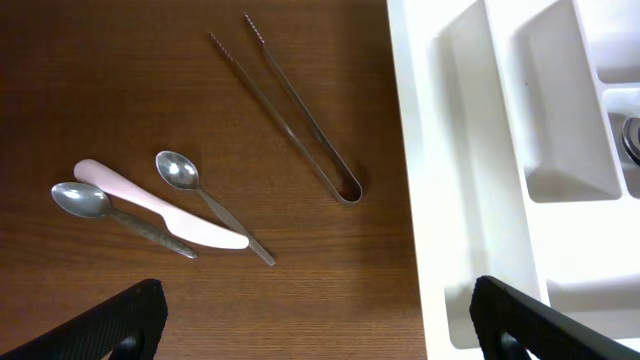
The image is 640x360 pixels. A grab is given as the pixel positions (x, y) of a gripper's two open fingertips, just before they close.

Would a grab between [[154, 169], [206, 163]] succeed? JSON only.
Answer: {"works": true}

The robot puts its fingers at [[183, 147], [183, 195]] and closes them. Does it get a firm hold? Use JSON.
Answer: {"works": true}

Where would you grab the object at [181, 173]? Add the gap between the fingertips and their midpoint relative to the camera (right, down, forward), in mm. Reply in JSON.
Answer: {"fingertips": [[163, 194], [196, 151]], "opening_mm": 48, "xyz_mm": [-128, -8, 295]}

